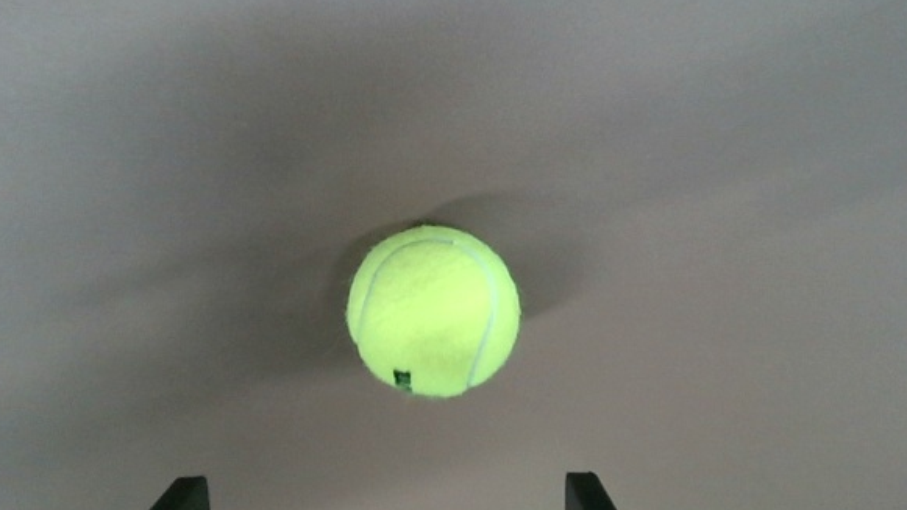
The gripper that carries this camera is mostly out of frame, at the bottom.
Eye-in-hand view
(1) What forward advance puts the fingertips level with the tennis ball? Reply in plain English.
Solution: Moving straight along its axis, the tool tip reaches the level of the tennis ball after 2.1 inches.
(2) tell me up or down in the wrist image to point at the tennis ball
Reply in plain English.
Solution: For pointing at the tennis ball, the required shift in the wrist image is up.
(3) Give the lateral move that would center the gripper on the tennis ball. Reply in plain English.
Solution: The side-to-side move that centers the gripper on the tennis ball is 0.5 inches right.
